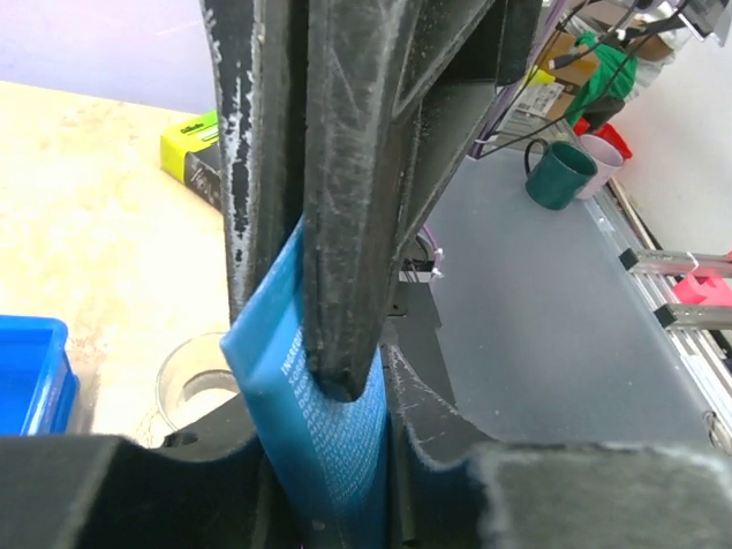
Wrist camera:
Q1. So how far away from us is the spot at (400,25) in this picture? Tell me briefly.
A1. 52mm.

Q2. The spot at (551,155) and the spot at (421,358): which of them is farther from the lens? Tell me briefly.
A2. The spot at (551,155), it's more distant.

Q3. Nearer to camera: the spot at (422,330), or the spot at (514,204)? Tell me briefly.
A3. Closer: the spot at (422,330)

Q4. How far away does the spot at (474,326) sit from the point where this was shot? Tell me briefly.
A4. 553mm.

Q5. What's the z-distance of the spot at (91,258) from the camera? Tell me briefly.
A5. Approximately 456mm.

